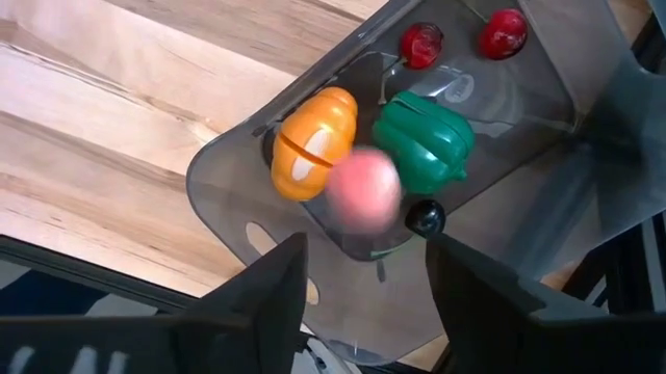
**Please report the distance between the fingertips and the small red bumpy berry located at (x=503, y=37).
A. 66 mm
B. 96 mm
C. 140 mm
D. 45 mm**
C.

**Please report the distance between the fingertips and the pink round fruit located at (x=364, y=181).
A. 9 mm
B. 68 mm
C. 35 mm
D. 18 mm**
B.

